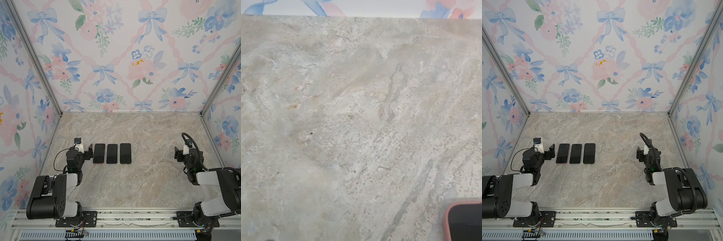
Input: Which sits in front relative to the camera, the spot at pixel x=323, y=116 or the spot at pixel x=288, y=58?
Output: spot at pixel x=323, y=116
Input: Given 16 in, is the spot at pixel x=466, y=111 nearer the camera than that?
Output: Yes.
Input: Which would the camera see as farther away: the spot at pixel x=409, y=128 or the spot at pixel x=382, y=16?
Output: spot at pixel x=382, y=16
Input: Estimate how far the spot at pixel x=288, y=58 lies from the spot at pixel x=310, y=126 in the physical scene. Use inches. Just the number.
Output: 4.8
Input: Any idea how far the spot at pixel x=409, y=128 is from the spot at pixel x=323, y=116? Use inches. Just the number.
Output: 3.6
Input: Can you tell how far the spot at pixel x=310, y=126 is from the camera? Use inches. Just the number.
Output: 11.1
